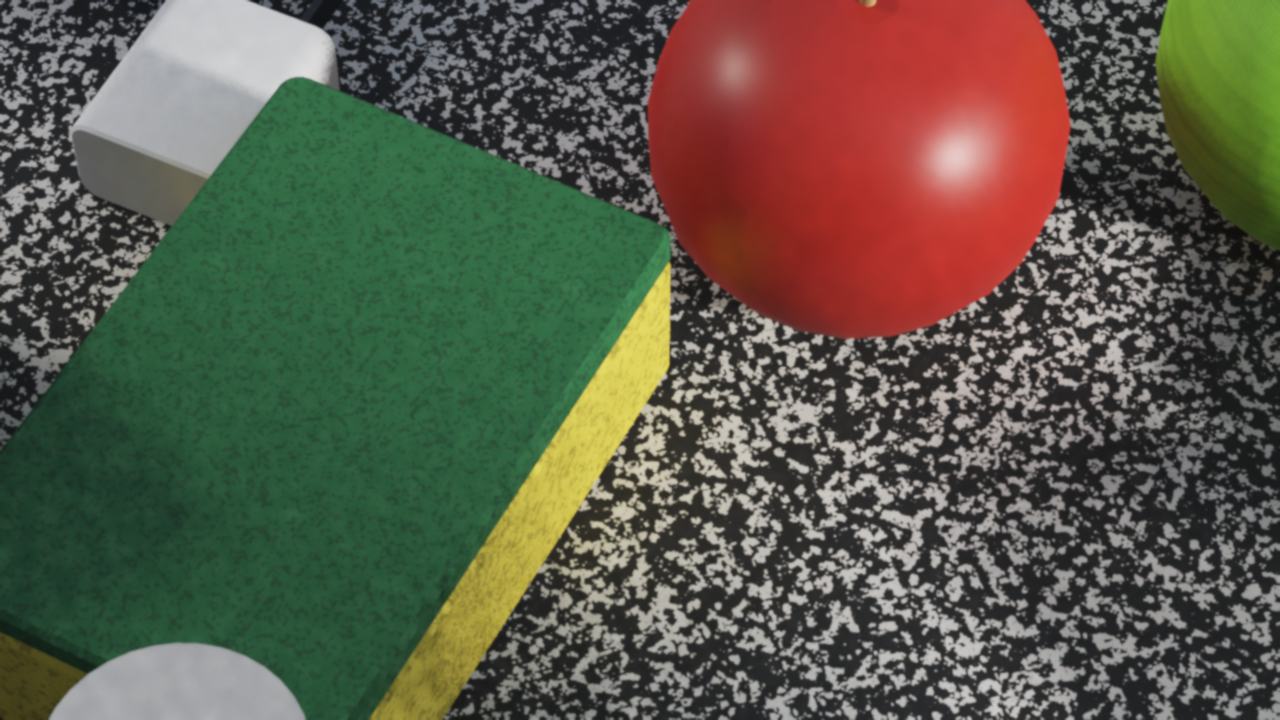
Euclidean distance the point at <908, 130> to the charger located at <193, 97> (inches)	4.9
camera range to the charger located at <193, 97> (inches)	22.8
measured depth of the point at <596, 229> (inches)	21.4
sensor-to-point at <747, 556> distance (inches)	21.6
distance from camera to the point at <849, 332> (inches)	21.7
